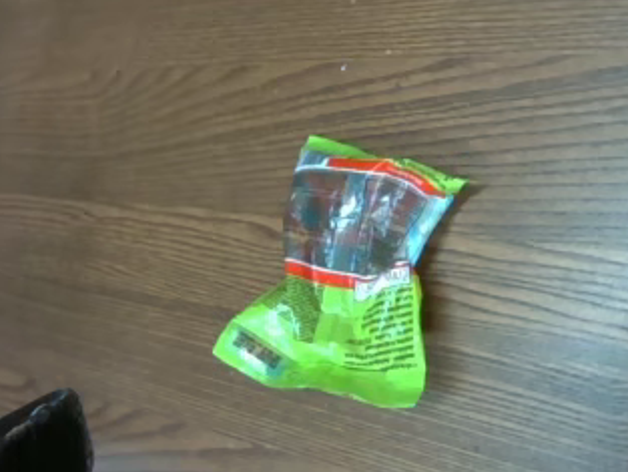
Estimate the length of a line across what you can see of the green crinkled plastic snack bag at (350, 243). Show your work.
Real size ≈ 14.8 cm
Endpoints: (314, 387), (372, 157)
Size in pixels = √((372 - 314)² + (387 - 157)²) = 237 px
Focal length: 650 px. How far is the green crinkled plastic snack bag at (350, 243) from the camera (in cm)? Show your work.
Distance = focal length · real size / size in pixels = 650 · 14.8 / 237 = 40.6 cm
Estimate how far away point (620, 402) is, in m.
0.365
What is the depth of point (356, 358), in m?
0.395
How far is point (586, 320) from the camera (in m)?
0.380
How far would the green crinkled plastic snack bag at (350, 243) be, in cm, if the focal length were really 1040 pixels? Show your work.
Distance = focal length · real size / size in pixels = 1040 · 14.8 / 237 = 64.9 cm
